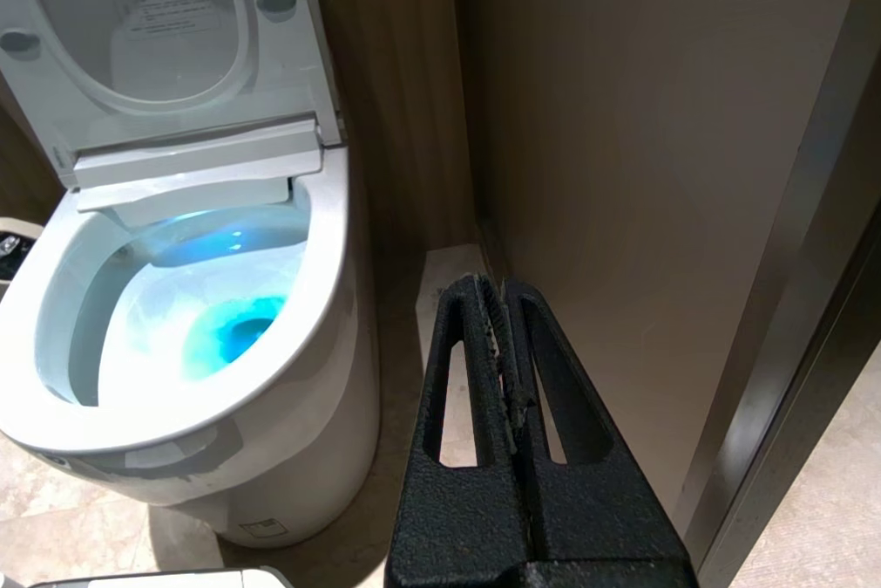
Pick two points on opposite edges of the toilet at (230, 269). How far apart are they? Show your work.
True size: about 38.8 cm
Endpoints: (14, 276), (357, 265)
Size in pixels = sqrt((357 - 14)^2 + (276 - 265)^2) = 343 px
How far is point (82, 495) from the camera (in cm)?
89.6
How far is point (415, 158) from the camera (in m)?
1.098
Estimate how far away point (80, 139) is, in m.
0.708
